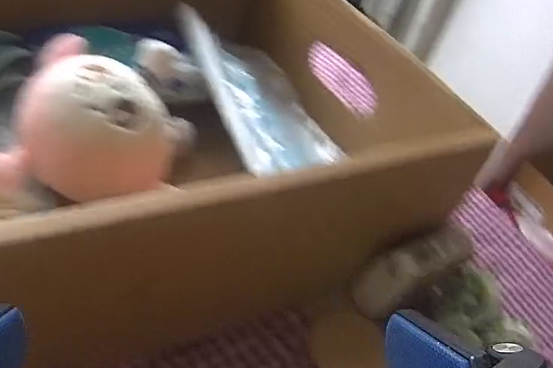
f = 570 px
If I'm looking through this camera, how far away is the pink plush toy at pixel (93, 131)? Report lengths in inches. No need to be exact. Depth: 11 inches.
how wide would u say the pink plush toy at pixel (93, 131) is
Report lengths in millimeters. It measures about 93 millimeters.
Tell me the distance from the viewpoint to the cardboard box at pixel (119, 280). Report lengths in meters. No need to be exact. Looks like 0.20 meters.
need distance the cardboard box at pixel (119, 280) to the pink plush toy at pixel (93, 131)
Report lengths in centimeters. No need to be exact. ~10 centimeters
